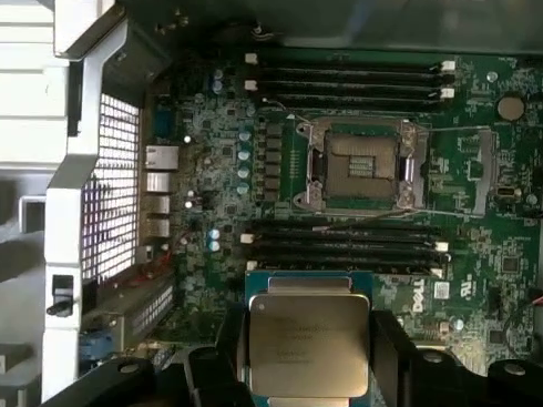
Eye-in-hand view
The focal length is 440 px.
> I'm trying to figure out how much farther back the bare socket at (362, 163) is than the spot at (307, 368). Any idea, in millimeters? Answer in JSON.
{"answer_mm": 201}
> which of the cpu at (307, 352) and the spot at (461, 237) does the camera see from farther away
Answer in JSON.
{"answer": "spot at (461, 237)"}
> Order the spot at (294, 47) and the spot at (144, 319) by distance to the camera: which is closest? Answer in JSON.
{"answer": "spot at (144, 319)"}
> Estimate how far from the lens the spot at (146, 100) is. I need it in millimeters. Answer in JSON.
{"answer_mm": 318}
